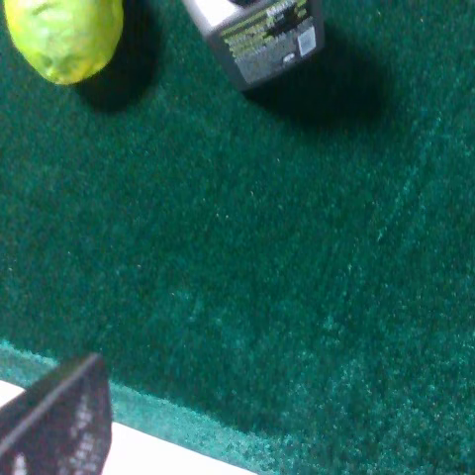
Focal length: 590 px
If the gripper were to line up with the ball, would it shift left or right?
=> Left.
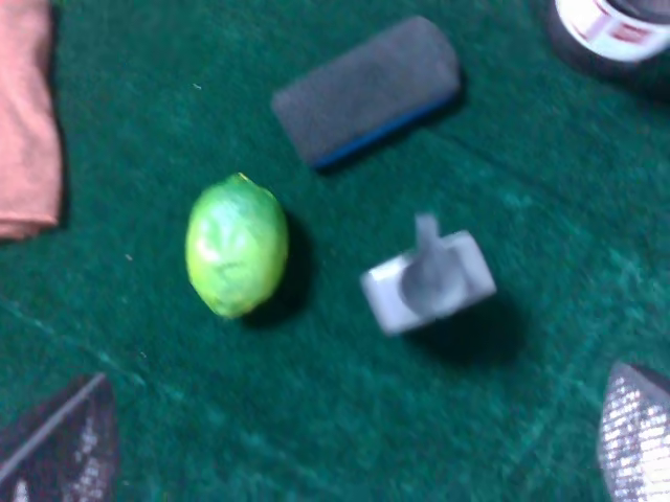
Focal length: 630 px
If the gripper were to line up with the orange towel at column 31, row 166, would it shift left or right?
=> Left.
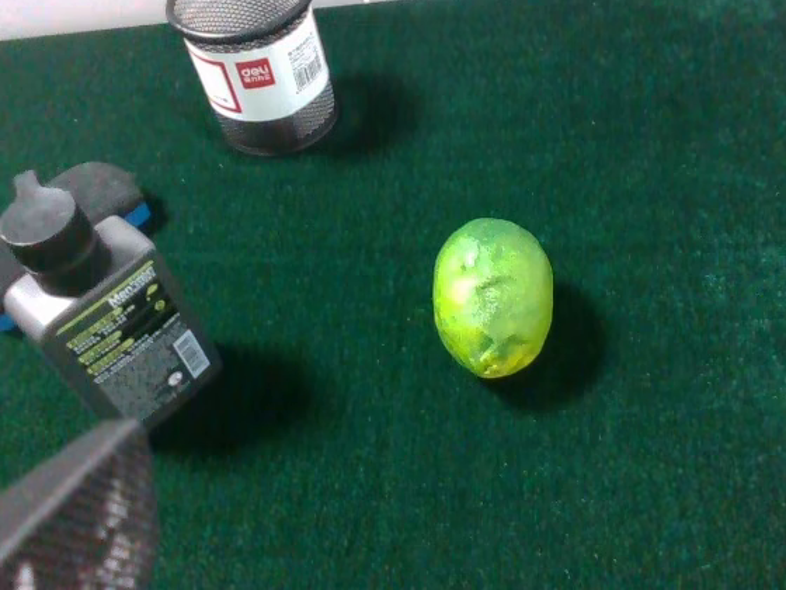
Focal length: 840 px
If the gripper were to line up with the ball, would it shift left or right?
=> Right.
